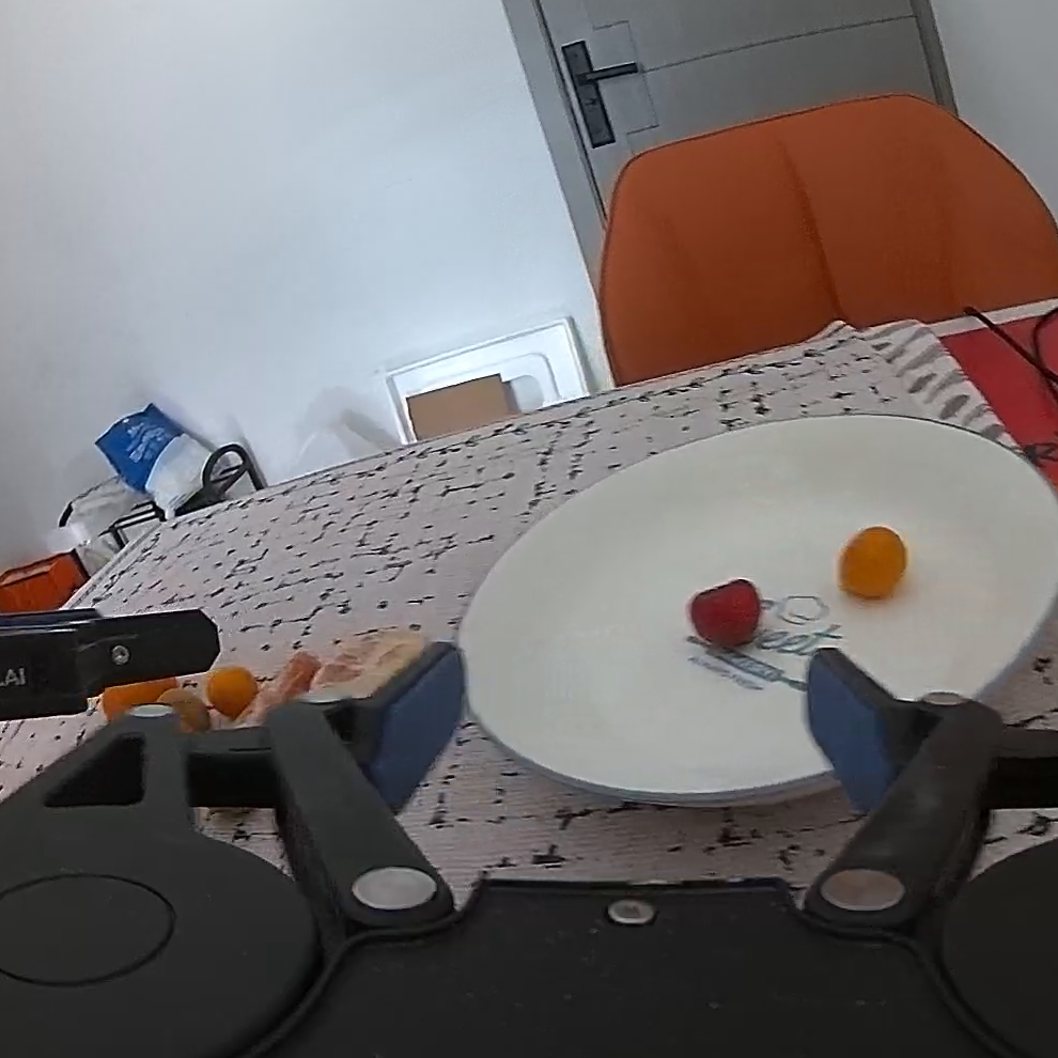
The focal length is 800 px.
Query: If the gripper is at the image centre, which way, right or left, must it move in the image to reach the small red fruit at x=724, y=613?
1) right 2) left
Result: 1)
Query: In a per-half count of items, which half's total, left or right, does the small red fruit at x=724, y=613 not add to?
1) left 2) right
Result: 1)
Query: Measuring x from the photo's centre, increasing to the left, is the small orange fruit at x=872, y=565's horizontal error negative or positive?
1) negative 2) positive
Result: 1)
